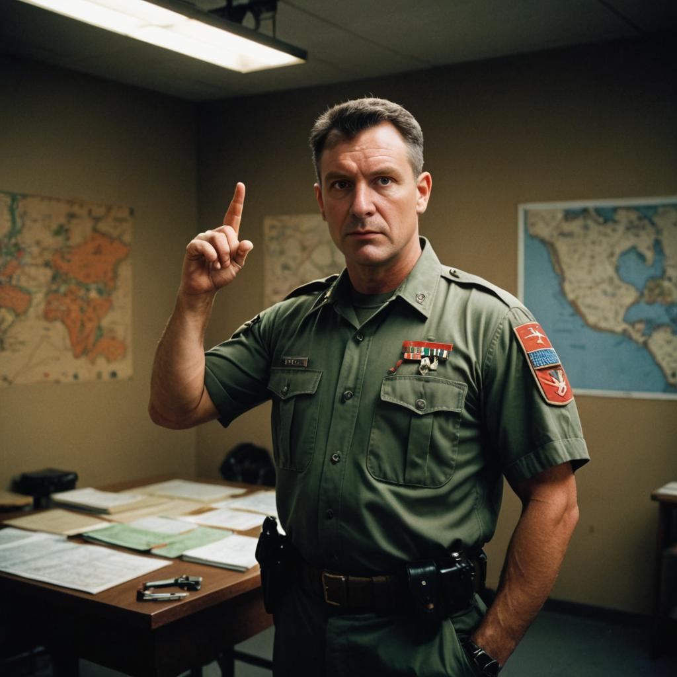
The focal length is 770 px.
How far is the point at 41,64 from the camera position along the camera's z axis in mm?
4172

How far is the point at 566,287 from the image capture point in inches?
160

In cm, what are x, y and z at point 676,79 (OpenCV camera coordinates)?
(165, -126, 375)

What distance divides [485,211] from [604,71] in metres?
0.92

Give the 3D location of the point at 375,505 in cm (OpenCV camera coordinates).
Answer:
(7, 32, 147)

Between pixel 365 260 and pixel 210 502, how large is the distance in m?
1.85

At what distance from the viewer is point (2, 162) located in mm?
3990

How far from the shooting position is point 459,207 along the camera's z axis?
14.3 ft

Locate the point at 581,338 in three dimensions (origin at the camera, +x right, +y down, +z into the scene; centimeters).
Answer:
(128, 0, 403)

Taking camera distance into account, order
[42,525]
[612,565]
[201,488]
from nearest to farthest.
[42,525], [201,488], [612,565]

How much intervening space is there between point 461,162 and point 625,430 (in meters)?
1.70

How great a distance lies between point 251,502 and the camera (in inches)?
122

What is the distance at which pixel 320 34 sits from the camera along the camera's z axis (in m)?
3.76

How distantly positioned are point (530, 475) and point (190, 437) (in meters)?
4.09

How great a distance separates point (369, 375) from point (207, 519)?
1.48m

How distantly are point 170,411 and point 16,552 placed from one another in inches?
40.3

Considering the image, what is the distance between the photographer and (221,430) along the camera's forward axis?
5195mm

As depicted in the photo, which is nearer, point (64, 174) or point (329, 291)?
point (329, 291)

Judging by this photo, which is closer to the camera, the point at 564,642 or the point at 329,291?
the point at 329,291

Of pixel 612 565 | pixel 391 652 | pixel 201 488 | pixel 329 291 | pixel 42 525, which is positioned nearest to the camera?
pixel 391 652

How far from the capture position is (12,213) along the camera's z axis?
13.2 ft

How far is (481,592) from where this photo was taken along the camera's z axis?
159cm

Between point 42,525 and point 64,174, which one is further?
point 64,174
